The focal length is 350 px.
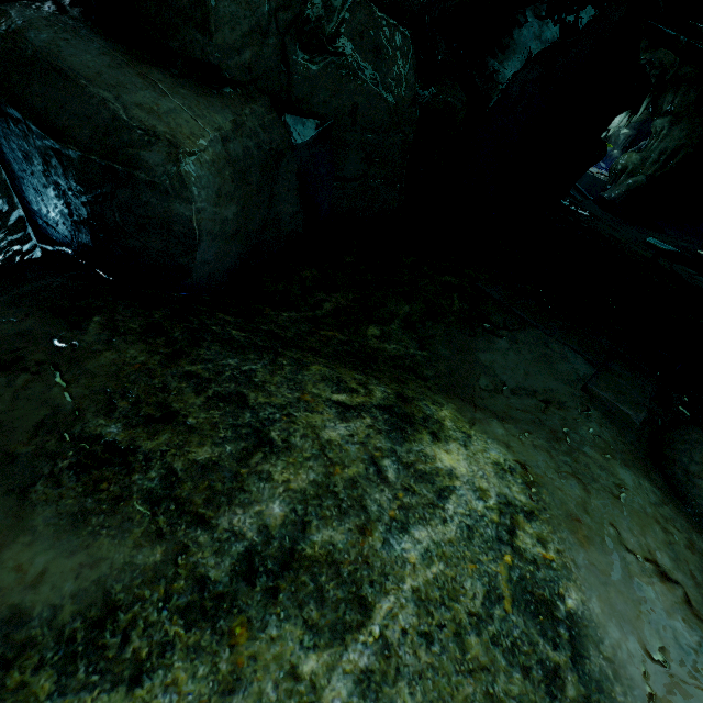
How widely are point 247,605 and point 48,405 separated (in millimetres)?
1586

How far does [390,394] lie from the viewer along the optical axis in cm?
283

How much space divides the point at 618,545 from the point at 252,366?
107 inches

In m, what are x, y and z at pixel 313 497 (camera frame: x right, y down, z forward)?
(-0.21, 0.80, 1.93)

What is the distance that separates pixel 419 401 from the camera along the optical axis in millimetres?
2877

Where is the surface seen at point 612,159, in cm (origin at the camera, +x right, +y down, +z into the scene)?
(2621, -1926, 3531)

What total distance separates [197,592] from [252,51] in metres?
4.12

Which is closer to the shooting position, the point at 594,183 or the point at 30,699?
the point at 30,699

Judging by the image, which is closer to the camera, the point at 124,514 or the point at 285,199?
the point at 124,514

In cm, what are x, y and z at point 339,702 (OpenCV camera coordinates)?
(-4, 135, 135)

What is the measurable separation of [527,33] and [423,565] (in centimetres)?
859

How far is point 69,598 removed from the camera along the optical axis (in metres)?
1.40

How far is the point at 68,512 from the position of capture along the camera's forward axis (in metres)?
1.63

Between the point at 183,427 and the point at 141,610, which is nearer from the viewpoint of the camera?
the point at 141,610

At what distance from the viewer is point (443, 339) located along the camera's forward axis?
404 cm

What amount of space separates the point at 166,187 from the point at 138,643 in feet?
8.89

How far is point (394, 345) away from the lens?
3.78m

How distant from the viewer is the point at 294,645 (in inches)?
56.9

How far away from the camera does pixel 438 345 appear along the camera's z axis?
3941 mm

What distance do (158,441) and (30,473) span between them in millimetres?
560

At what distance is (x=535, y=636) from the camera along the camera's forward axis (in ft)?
5.57

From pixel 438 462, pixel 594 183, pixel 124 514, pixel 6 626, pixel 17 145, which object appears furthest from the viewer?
pixel 594 183

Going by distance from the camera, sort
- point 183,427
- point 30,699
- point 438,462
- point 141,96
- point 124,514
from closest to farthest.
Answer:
point 30,699, point 124,514, point 183,427, point 438,462, point 141,96
